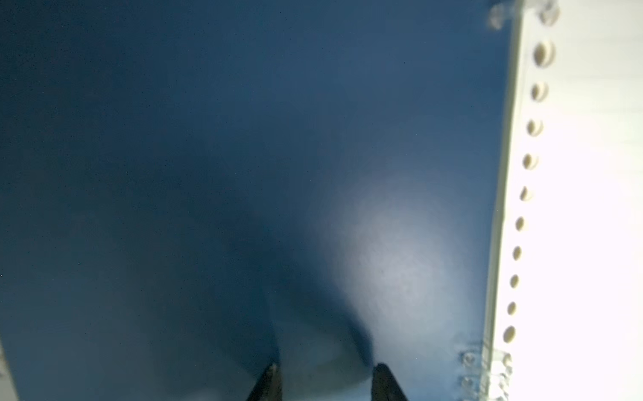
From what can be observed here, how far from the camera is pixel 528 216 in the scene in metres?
0.099

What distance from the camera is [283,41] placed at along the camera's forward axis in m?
0.080

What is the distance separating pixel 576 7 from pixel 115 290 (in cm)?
16.1

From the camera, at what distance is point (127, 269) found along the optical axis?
85mm

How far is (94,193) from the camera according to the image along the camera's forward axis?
0.264 ft

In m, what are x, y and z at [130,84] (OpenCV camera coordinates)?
(-0.050, -0.028, 0.077)

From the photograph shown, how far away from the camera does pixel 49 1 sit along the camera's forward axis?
0.072 meters

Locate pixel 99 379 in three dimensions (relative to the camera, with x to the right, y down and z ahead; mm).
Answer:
(-70, 53, 90)

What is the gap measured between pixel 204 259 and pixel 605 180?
13.9 centimetres

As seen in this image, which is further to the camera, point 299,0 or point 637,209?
point 637,209

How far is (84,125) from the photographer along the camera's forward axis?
7.7cm

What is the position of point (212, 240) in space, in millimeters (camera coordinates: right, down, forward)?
(-33, 11, 87)

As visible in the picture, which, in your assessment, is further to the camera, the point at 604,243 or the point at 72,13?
the point at 604,243

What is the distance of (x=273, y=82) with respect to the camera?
3.19 inches

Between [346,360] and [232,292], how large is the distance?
1.83 inches

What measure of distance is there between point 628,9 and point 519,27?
4.0 cm

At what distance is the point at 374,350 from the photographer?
10.1 centimetres

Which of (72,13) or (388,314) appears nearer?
(72,13)

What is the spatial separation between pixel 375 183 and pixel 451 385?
8.2 centimetres

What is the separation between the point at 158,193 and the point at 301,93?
0.159 feet

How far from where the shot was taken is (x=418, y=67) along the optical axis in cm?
8.5
